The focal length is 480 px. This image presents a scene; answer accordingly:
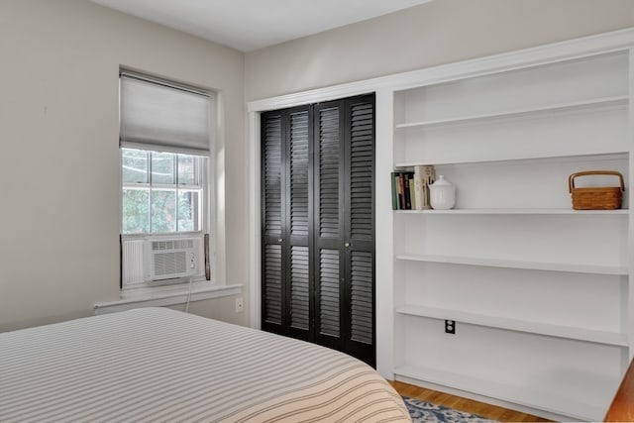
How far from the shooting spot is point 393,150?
10.6 ft

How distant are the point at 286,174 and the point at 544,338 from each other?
2.16 m

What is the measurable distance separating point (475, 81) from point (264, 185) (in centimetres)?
184

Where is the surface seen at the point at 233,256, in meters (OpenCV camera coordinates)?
(-0.70, 0.37, 3.98)

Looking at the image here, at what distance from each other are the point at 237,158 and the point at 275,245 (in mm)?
805

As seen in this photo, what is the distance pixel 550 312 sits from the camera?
9.21 ft

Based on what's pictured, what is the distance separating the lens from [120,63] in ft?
10.6

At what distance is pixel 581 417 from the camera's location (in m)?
2.56

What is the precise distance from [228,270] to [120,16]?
2.04m

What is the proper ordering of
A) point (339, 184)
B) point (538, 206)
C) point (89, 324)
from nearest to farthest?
point (89, 324) < point (538, 206) < point (339, 184)

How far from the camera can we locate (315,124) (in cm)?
365

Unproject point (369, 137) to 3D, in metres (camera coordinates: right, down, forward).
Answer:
(0.37, -0.53, 3.36)

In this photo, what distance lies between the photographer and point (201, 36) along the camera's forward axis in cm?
370

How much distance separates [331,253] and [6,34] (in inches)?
96.6

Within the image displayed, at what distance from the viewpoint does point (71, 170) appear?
9.75 ft

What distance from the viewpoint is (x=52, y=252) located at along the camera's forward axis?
287cm

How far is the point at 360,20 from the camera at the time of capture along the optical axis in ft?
11.2

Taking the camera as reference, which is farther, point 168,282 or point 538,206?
point 168,282

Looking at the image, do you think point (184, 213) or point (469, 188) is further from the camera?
point (184, 213)

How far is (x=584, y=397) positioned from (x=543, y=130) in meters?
1.55

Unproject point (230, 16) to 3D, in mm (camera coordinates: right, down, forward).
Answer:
(-608, -1369, 3332)

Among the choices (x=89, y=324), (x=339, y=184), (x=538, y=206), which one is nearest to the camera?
(x=89, y=324)
